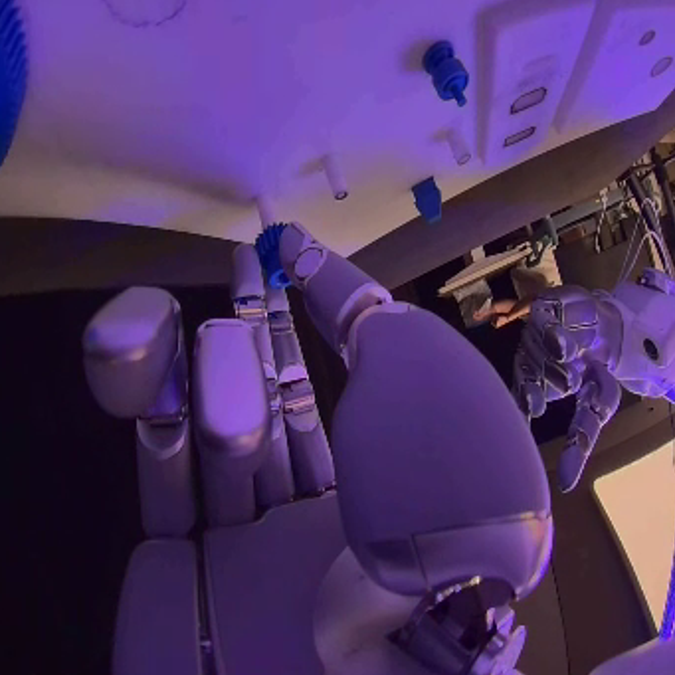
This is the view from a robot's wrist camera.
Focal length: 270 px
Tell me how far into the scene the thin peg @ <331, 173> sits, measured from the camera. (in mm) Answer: I'd say 125 mm.
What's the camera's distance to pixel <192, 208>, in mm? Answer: Around 116 mm.
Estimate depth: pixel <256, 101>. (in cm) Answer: Estimated at 7.9 cm.
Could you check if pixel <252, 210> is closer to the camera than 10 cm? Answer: no
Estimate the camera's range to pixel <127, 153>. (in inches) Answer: It's 2.7 in away.
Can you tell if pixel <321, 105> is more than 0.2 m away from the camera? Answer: no
